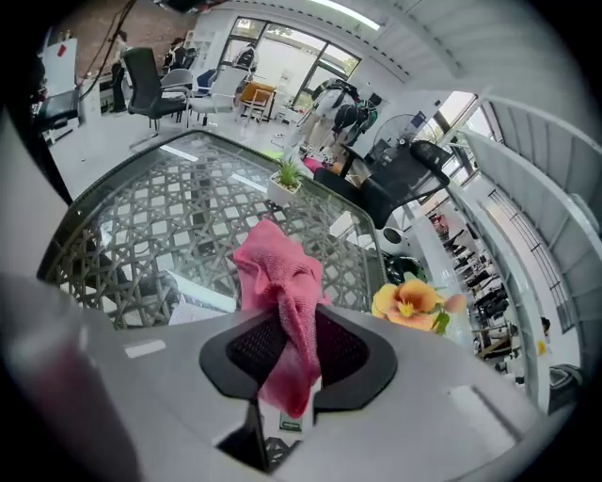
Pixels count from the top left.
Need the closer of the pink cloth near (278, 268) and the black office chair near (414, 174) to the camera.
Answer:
pink cloth
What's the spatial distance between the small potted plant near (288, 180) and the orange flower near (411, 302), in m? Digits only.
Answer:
0.253
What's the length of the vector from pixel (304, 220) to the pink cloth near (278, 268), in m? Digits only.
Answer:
0.208
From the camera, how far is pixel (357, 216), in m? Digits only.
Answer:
0.423
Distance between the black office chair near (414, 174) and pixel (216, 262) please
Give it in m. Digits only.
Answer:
1.182
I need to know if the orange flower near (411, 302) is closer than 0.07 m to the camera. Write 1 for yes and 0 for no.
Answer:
0
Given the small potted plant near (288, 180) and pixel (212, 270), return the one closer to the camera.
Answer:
pixel (212, 270)
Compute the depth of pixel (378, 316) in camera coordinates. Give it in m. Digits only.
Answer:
0.114
